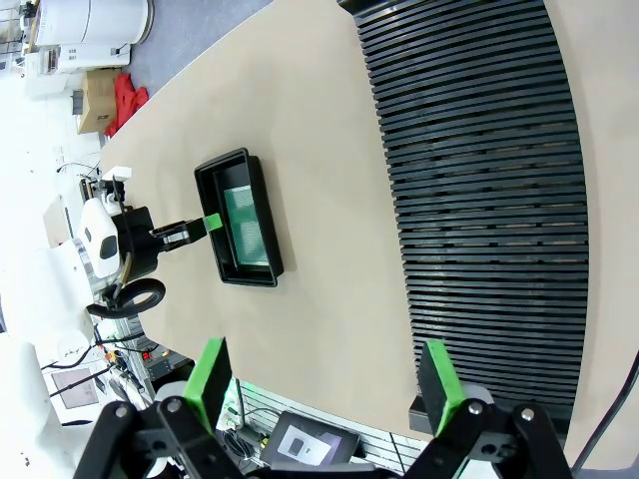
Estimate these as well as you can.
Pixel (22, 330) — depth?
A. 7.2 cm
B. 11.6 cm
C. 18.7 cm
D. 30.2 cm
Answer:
D.
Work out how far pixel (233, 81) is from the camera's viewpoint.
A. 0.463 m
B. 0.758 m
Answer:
A.
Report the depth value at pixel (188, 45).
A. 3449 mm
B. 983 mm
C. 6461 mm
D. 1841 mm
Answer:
D.
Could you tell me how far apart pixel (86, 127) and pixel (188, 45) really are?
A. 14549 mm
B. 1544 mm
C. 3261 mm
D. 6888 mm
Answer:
B.
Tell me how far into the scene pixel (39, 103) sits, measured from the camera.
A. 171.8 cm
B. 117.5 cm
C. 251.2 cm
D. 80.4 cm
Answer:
C.
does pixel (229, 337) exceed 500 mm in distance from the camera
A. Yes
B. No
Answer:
A.
